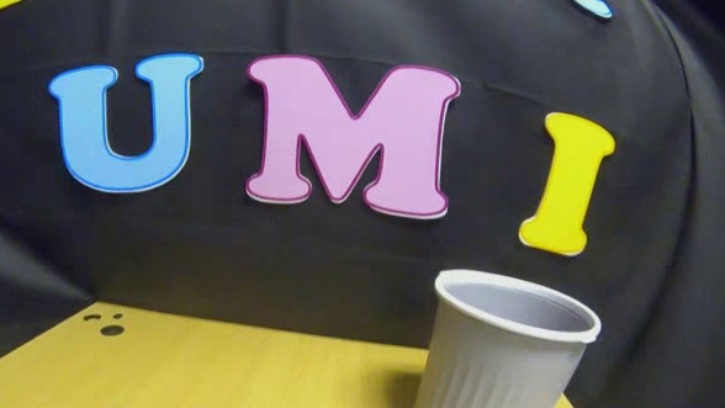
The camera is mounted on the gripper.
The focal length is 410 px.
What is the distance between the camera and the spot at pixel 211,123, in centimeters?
59.9

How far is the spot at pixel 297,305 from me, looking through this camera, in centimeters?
67.0

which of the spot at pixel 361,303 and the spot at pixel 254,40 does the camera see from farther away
spot at pixel 361,303

